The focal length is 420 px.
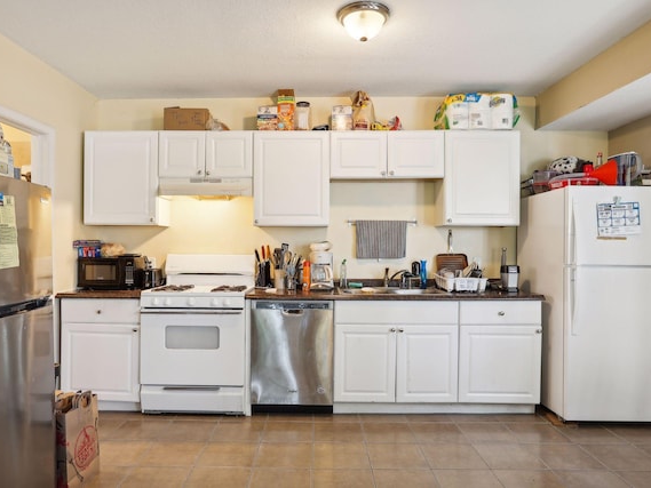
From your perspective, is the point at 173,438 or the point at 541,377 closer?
the point at 173,438

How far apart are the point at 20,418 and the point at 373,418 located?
7.11ft

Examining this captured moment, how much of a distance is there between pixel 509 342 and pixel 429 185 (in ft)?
4.59

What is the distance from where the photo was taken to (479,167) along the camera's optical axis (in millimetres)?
3279

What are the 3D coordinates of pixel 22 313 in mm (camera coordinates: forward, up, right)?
(1499, -255, -1111)

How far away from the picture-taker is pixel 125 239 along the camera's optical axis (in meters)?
3.57

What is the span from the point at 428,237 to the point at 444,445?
1651 mm

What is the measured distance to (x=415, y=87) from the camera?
335 cm

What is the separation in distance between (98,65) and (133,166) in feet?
2.44

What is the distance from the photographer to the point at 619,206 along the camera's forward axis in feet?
9.16

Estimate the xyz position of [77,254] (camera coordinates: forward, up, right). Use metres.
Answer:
(3.26, -0.08, -1.97)

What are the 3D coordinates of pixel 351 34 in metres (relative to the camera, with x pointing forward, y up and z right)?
(2.33, 1.16, 0.14)

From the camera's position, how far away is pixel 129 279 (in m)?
3.19

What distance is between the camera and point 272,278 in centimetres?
346

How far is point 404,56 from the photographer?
281cm

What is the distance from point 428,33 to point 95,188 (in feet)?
8.79

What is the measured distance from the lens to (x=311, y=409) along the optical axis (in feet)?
9.91

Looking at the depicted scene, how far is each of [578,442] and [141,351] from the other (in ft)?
9.68

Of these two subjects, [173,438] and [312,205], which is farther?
[312,205]

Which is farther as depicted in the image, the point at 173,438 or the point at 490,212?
the point at 490,212

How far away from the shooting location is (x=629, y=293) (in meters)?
2.83
